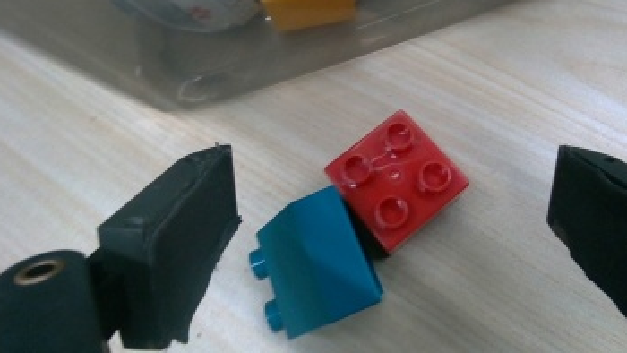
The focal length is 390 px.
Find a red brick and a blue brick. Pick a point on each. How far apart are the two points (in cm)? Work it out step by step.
Red brick: at (396, 176), depth ≈ 11.6 cm
Blue brick: at (316, 271), depth ≈ 9.7 cm
Difference across the image ≈ 3.1 cm
Depth difference = 11.6 - 9.7 = 1.9 cm
Straight-line distance = sqrt(difference across the image^2 + depth difference^2) = sqrt(3.1^2 + 1.9^2) = 3.6 cm
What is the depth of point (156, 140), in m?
0.149
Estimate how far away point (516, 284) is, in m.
0.120
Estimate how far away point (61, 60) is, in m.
0.166
